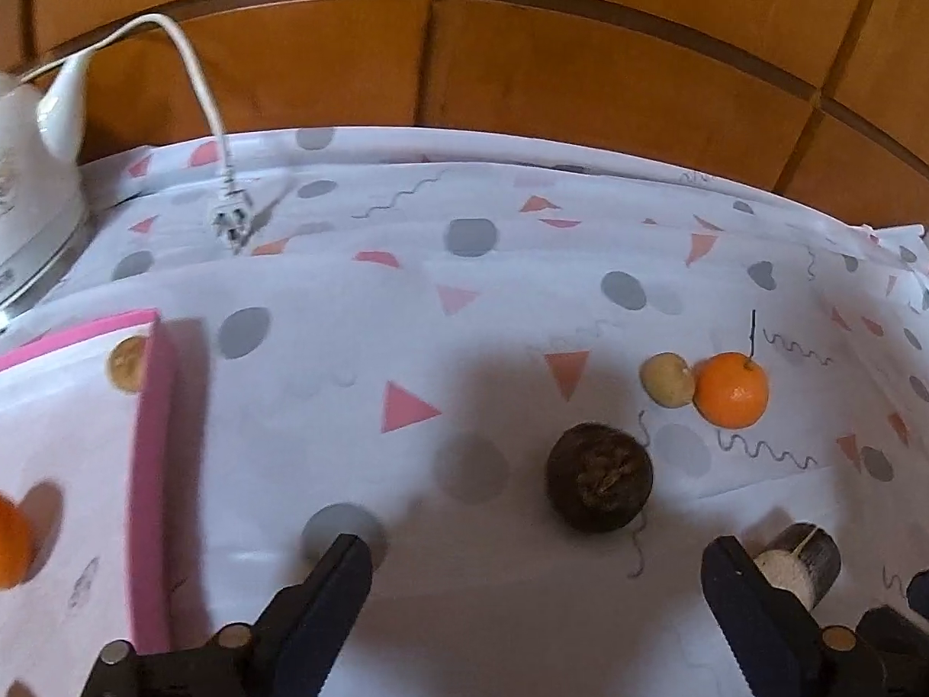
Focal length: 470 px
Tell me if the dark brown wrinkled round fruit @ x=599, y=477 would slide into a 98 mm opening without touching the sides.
Yes
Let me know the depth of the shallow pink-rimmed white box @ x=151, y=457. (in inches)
5.1 in
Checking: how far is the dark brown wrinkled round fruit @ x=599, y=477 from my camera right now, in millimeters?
171 mm
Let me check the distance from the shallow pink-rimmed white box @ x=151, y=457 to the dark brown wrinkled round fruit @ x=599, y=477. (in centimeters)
17.1 cm
